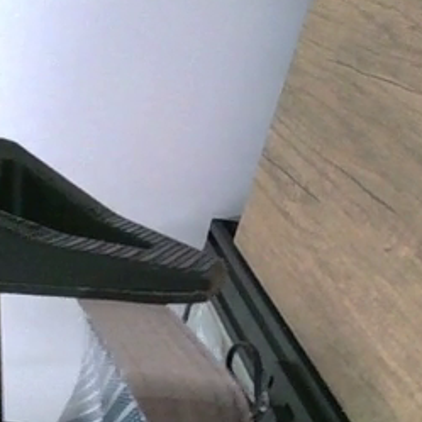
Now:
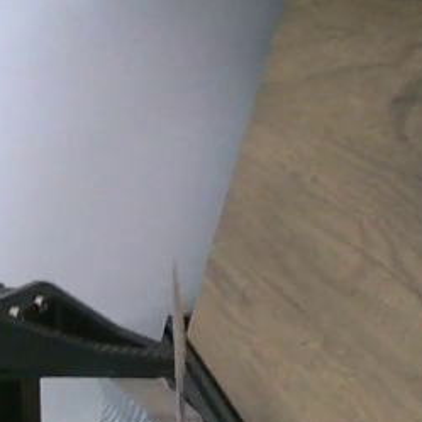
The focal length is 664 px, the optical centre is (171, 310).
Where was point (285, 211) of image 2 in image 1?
[370, 75]
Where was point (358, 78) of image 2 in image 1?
out of view
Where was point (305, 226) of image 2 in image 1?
[399, 92]
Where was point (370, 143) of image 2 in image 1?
out of view
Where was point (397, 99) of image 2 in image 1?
out of view
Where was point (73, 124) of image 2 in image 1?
out of view
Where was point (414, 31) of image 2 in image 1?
out of view
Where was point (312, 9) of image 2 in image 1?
out of view
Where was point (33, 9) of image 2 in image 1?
out of view
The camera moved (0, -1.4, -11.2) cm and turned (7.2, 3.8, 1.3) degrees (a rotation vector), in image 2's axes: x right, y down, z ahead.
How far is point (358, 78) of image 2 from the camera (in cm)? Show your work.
In image 1: out of view, so can't triangulate
Depth by eye ≈ 46.7 cm
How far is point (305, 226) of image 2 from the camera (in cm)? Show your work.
In image 1: (399, 92)
Lens distortion: small
Without the rotation = (399, 92) rotated by (-7.2, -3.8, -1.3) degrees = (341, 180)
Disparity in y = 180 − 226 = -46 px
Pixels from centre = 180 − 310 = -130 px
Depth = (focal length × move down − pixels from centre × move ahead) / disparity = (664 × (-1.4) − (-130) × (-11.2)) / (-46) = (-929.6 − 1456) / (-46) = -2385.6 / (-46) = 51.9 cm
